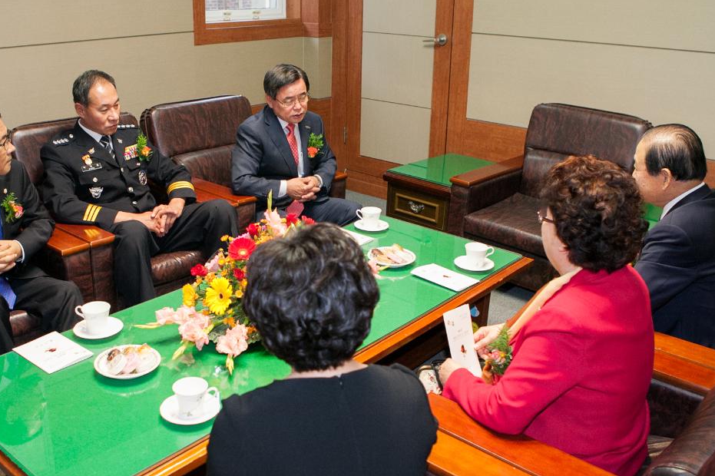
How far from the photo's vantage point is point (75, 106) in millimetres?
3295

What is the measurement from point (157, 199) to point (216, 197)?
386mm

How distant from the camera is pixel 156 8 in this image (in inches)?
167

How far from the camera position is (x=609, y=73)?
4140mm

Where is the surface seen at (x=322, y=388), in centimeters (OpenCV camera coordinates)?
(-6, 24, 117)

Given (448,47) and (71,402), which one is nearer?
(71,402)

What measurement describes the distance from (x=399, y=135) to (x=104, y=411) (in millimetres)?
3660

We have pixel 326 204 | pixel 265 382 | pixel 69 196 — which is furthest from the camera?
pixel 326 204

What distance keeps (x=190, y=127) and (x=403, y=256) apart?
60.1 inches

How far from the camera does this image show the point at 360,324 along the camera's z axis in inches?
47.4

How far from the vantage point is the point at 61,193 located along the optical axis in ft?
10.4

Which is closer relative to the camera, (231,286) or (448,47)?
(231,286)

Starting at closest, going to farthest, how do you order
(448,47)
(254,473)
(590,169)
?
(254,473), (590,169), (448,47)

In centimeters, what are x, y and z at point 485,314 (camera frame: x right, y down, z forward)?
(54, 32, 310)

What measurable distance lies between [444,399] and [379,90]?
3655 mm

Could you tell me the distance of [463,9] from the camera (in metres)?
4.61

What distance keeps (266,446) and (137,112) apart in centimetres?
350

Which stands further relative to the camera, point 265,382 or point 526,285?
point 526,285

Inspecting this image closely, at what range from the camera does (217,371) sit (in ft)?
6.71

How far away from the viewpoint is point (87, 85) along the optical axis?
125 inches

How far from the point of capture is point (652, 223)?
3.48 meters

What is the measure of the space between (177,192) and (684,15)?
106 inches

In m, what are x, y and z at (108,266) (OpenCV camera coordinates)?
(-1.02, 0.12, 2.99)
